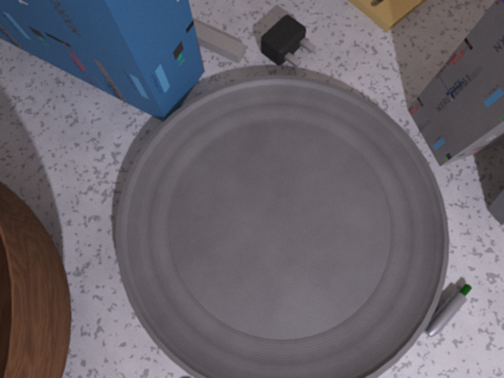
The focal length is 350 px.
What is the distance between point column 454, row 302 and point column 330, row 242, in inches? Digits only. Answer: 4.0
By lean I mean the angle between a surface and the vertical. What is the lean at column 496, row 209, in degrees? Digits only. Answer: 0
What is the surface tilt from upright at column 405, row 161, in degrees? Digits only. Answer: 66
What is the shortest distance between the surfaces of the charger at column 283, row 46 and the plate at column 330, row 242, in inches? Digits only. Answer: 0.7
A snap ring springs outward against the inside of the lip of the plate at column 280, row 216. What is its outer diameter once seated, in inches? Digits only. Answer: 10.0
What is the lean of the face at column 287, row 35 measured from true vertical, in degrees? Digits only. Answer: 90
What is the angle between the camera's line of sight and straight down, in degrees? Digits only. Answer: 17
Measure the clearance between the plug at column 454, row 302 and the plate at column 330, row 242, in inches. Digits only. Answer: 0.5
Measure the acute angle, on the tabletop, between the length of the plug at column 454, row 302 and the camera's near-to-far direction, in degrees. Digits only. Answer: 49
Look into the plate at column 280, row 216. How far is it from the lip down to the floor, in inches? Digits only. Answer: 0.6
